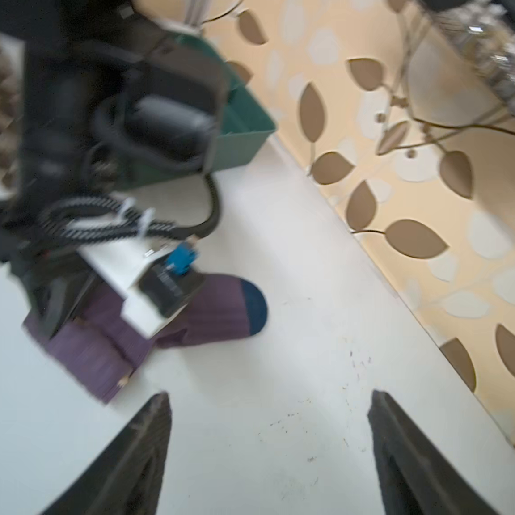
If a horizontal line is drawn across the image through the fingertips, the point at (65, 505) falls below it.
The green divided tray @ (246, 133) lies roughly 421 millimeters from the fingertips.
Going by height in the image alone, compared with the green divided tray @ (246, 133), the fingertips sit lower.
